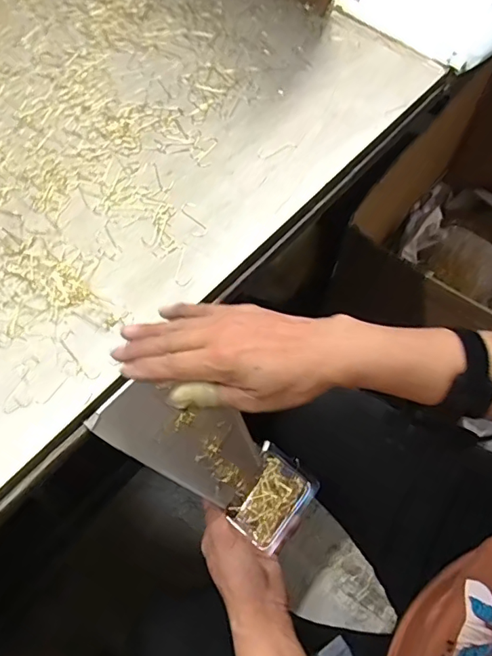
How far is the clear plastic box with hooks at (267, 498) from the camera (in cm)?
48.4
